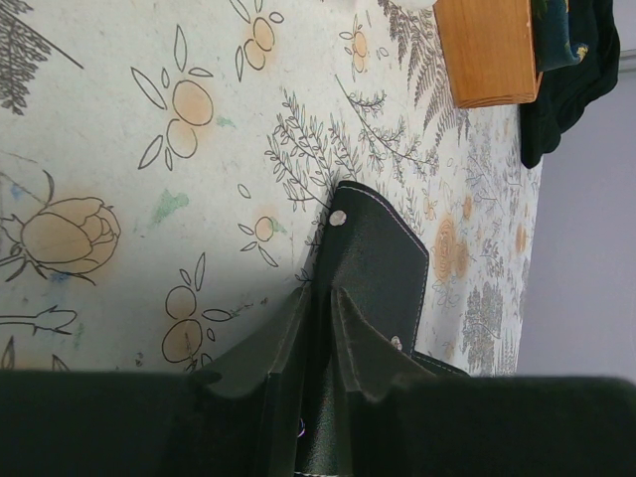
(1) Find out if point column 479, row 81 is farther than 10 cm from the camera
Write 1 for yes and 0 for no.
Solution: 1
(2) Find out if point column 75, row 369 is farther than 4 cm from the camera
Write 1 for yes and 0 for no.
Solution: 1
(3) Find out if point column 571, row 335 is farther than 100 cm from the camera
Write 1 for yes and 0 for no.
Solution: 0
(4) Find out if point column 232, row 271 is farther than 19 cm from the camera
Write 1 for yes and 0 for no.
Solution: 0
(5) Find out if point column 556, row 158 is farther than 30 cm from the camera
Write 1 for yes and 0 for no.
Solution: 1
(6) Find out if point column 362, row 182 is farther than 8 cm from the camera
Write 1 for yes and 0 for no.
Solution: 1
